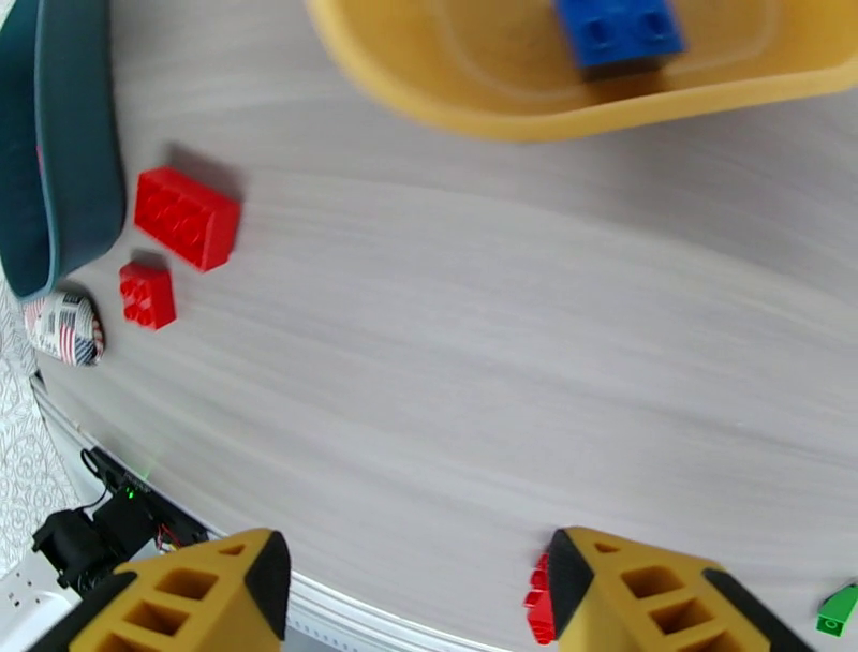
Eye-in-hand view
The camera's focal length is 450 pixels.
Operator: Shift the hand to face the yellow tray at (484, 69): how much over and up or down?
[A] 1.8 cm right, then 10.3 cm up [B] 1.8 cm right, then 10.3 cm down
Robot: A
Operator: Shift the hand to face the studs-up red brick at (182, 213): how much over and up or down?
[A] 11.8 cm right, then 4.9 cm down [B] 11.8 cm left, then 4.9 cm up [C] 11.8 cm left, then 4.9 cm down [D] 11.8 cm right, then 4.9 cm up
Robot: B
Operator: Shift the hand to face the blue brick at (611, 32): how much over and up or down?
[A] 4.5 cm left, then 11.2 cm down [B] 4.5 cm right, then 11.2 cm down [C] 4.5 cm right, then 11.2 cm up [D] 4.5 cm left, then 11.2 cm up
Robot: C
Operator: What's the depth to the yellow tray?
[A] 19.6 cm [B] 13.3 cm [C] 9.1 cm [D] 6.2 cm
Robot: B
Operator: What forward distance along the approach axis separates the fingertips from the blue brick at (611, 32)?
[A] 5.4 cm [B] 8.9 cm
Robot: A
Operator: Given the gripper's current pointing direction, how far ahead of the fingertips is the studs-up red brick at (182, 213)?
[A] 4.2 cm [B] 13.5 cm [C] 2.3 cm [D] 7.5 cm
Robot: B
